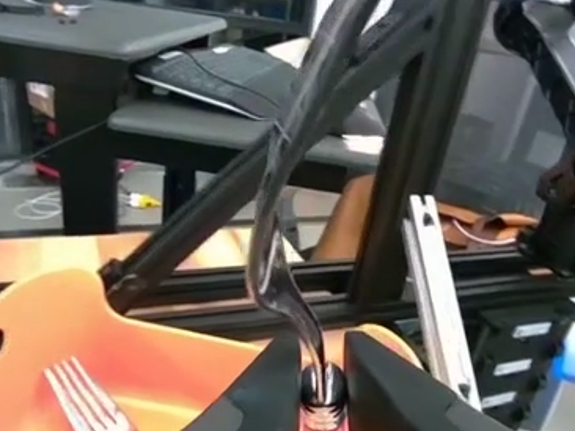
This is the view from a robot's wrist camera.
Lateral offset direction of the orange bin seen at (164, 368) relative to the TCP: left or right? Left
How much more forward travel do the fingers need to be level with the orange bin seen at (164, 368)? 0.16 m
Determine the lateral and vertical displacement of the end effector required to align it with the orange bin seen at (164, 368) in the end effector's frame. Left: 0.07 m, then down: 0.10 m
